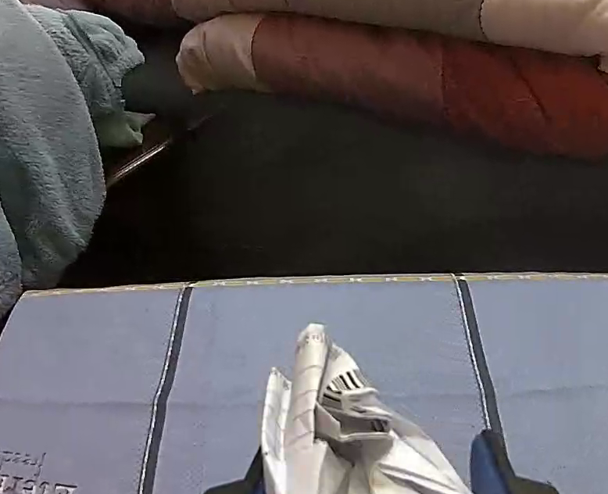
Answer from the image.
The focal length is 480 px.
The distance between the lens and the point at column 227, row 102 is 56cm.
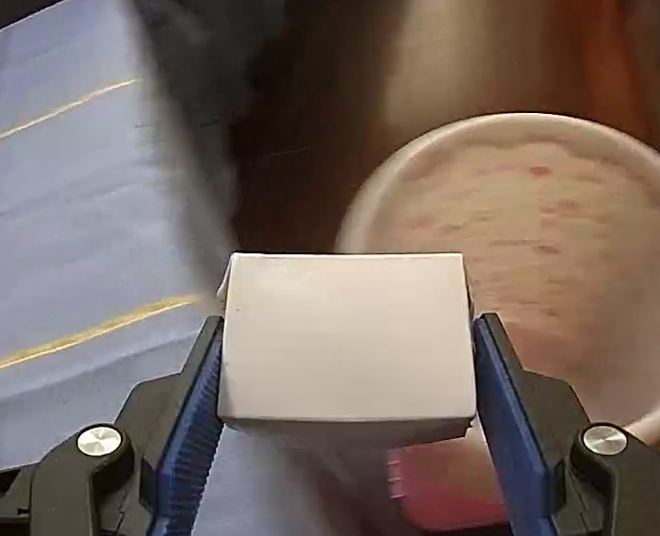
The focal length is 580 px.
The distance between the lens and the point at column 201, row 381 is 10cm.
